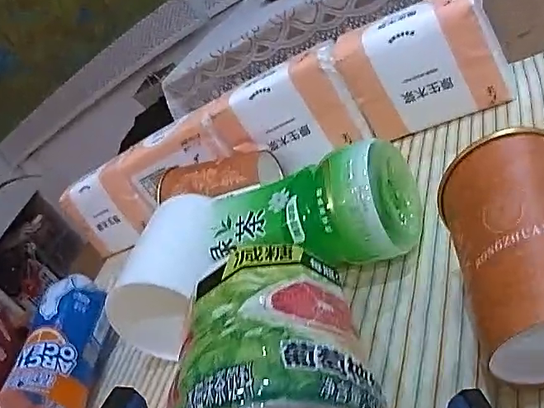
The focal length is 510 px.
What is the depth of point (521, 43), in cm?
104.8
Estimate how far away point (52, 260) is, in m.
2.70
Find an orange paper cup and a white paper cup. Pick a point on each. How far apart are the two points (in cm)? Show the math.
Orange paper cup: pixel (514, 200), depth ≈ 17.9 cm
White paper cup: pixel (152, 297), depth ≈ 30.2 cm
Difference in the image plane ≈ 17.6 cm
Depth difference = 30.2 - 17.9 = 12.3 cm
Distance = sqrt(difference in the image plane^2 + depth difference^2) = sqrt(17.6^2 + 12.3^2) = 21.5 cm
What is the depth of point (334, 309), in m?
0.20
